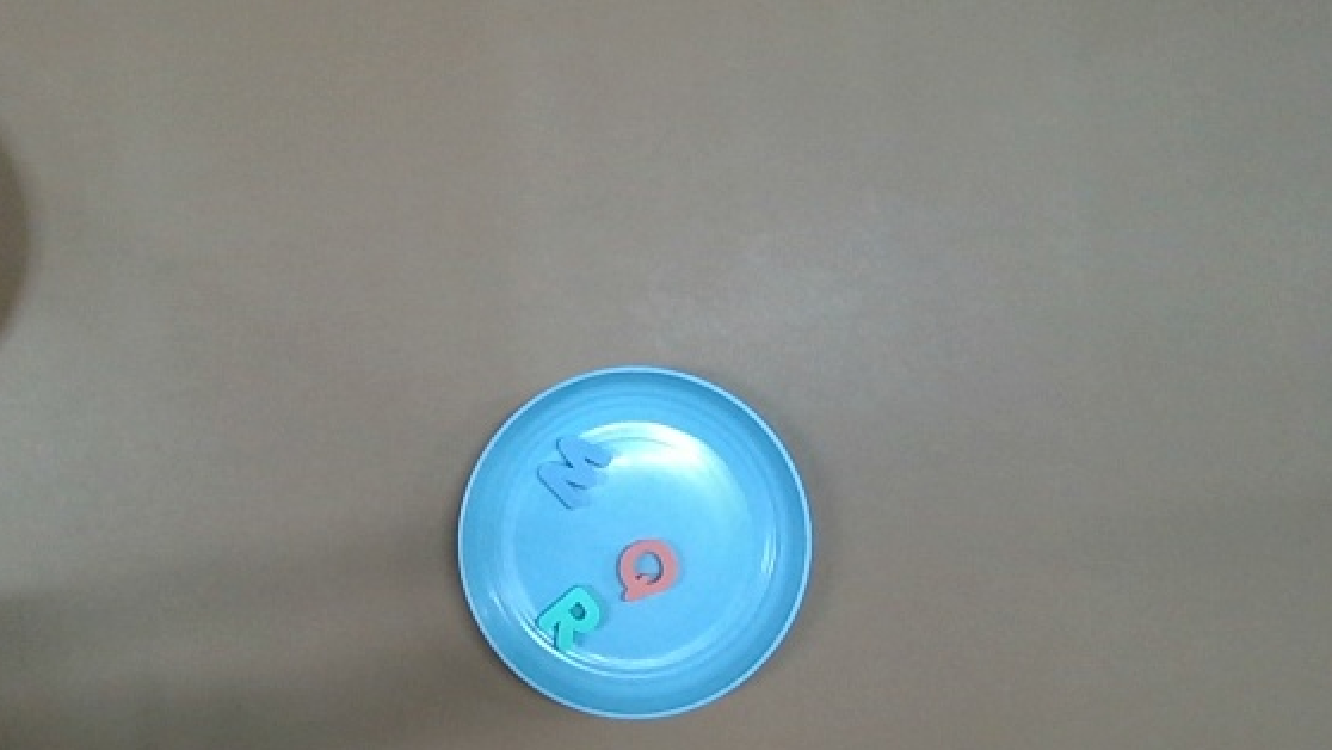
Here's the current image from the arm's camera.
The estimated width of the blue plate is 19.7 cm.
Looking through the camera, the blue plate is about 53.6 cm away.
